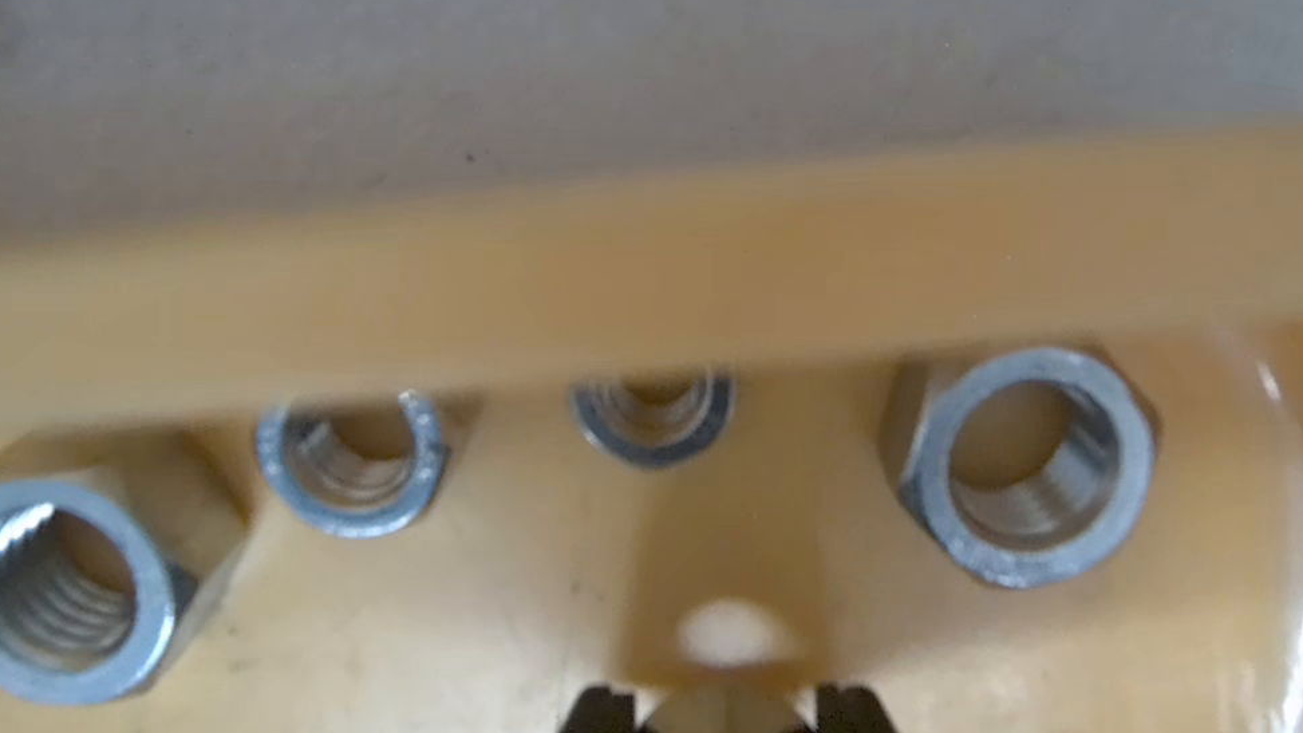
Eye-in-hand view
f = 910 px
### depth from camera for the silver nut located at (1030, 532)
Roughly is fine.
Looks like 4 in.

